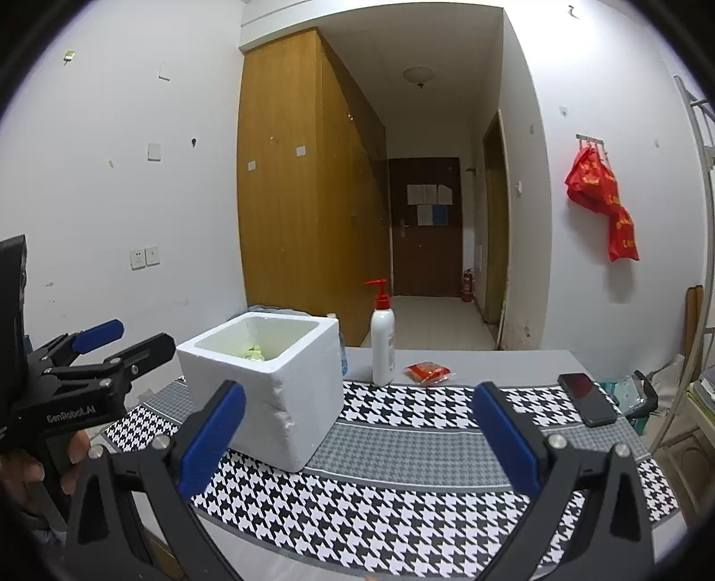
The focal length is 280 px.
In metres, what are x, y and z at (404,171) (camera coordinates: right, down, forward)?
(0.676, -1.925, 3.609)

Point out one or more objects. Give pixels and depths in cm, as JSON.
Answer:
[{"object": "houndstooth cloth", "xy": [401, 505], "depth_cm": 24.9}]

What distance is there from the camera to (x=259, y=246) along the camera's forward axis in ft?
5.465

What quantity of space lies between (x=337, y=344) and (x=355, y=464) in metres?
0.177

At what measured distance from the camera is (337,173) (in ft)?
5.762

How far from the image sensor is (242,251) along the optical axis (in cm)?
171.2

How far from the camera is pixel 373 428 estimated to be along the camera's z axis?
39.2 centimetres

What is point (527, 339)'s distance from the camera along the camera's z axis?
147.0cm

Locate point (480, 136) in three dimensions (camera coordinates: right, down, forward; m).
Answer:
(1.390, -1.912, 2.462)

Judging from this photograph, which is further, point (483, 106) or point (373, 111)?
point (373, 111)

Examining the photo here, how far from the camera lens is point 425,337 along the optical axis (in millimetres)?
2594

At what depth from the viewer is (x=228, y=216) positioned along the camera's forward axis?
1.552 meters

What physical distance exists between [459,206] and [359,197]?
6.320ft

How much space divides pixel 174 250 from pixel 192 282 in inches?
8.64

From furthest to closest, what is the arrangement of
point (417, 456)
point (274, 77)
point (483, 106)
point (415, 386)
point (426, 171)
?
point (426, 171) → point (483, 106) → point (274, 77) → point (415, 386) → point (417, 456)

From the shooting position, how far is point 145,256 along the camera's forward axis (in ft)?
3.249

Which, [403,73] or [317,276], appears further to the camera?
[403,73]

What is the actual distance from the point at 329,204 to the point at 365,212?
3.062 ft
